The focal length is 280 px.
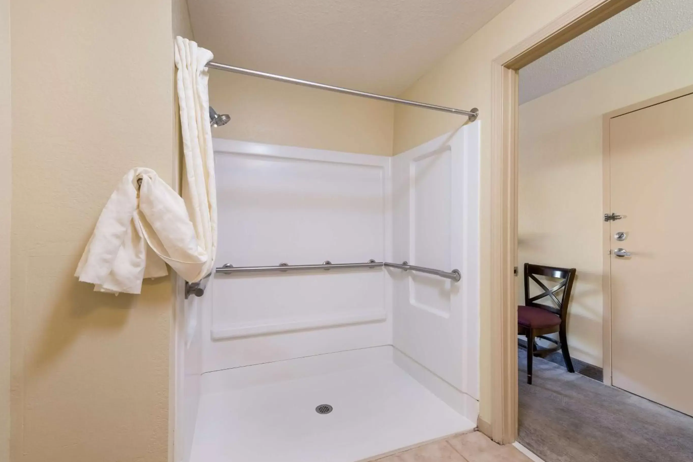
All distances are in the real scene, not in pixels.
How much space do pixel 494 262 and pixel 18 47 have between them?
2.01 metres

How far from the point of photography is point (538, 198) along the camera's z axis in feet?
8.52

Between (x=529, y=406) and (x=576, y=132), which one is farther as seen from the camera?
(x=576, y=132)

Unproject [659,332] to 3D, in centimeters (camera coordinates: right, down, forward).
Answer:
(202, 65, 182)

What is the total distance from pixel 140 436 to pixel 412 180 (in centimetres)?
199

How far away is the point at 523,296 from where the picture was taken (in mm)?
2736

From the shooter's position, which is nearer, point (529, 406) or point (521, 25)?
point (521, 25)

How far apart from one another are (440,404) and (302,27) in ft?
7.79

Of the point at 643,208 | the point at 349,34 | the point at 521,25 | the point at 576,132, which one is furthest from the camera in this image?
the point at 576,132

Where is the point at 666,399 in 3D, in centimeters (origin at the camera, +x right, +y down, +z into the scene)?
(202, 106, 179)

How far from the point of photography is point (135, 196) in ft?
2.84

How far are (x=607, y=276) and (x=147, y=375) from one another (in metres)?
2.84

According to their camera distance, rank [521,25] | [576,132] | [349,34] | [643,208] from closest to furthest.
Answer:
[521,25] < [349,34] < [643,208] < [576,132]

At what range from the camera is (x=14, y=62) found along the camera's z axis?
0.85 meters

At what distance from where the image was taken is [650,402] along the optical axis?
6.01 ft

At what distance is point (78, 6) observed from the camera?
0.89 metres

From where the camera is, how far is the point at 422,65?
6.20ft

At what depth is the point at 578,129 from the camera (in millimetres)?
2268

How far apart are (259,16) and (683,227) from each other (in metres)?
2.78

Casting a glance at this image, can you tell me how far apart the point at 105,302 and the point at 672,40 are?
3321 mm

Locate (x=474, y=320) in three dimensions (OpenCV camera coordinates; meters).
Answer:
(0.72, 0.50, 1.58)

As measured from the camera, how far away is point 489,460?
133 centimetres

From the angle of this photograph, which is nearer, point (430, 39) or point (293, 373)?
point (430, 39)
